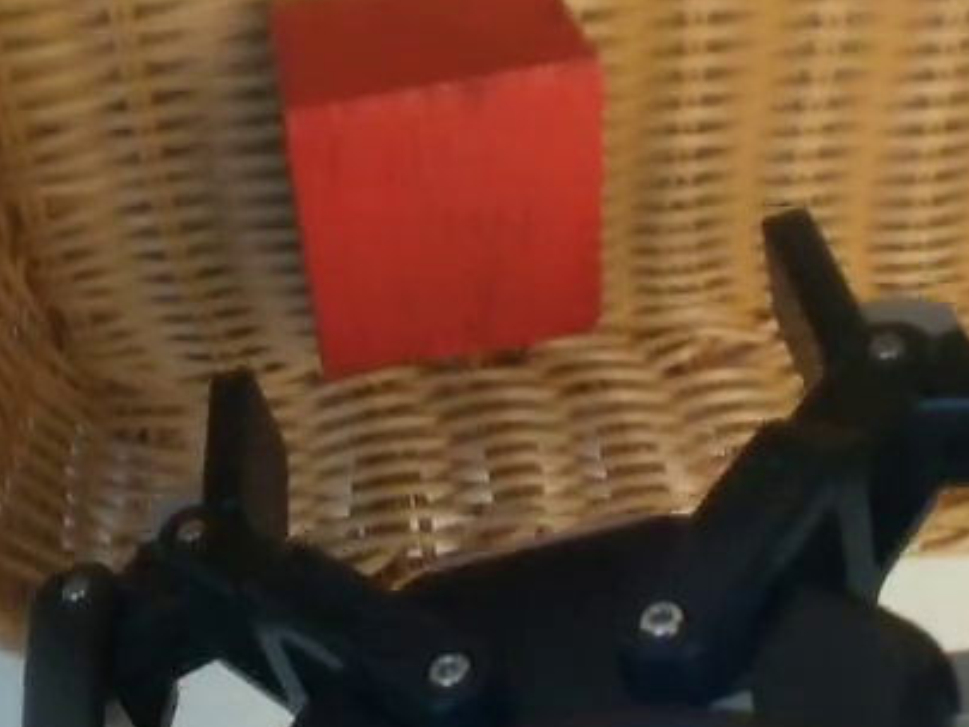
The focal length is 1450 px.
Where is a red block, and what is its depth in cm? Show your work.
Pixel: (444, 97)
Edges: (293, 188), (601, 144)
Size in pixels = sqrt((601 - 293)^2 + (188 - 144)^2) = 311 px
True size ≈ 4.9 cm
Depth = focal length * true size / size in pixels = 1450 * 4.9 / 311 = 22.8 cm
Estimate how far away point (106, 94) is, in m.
0.27
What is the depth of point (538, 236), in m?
0.24
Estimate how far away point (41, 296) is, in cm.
29.9
